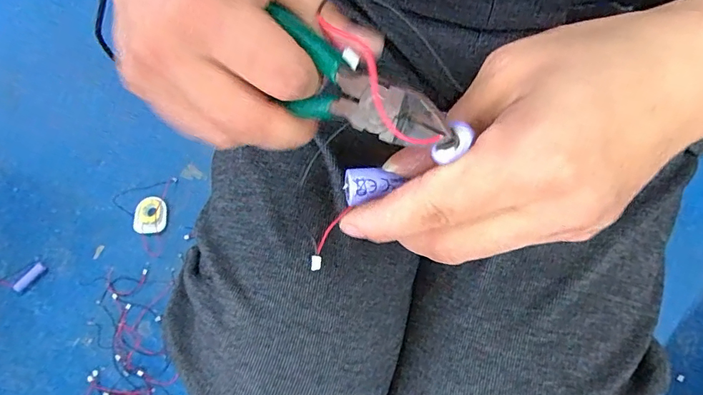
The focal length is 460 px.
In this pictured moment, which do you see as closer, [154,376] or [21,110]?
[154,376]

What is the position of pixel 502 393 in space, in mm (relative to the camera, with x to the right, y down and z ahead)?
(72, 94, 215)

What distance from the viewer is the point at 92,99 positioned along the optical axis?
31.24 inches

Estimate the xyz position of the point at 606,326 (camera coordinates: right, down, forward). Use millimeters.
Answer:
(129, 66, 229)

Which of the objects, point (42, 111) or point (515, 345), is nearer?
point (515, 345)

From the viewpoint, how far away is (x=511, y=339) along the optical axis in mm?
223

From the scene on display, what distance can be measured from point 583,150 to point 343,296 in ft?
0.459

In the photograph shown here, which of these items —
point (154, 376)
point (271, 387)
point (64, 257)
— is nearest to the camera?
point (271, 387)

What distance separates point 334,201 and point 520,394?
13.0 centimetres

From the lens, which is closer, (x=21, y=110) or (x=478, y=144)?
(x=478, y=144)

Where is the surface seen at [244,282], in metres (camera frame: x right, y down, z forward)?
(-0.054, 0.043, 0.228)

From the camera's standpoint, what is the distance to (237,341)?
0.218m

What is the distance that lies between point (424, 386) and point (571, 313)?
0.082 meters

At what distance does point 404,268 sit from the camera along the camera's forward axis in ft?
0.859

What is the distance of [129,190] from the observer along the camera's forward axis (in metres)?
0.741

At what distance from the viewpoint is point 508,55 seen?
0.492ft

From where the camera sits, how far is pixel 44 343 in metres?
0.672

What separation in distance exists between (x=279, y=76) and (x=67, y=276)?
0.703 meters

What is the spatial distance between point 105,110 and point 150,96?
27.64 inches

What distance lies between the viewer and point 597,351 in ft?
0.733

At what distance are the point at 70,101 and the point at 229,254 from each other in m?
0.727

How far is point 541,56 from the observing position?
143 mm

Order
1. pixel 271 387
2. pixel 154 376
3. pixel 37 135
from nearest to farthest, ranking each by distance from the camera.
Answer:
pixel 271 387 → pixel 154 376 → pixel 37 135
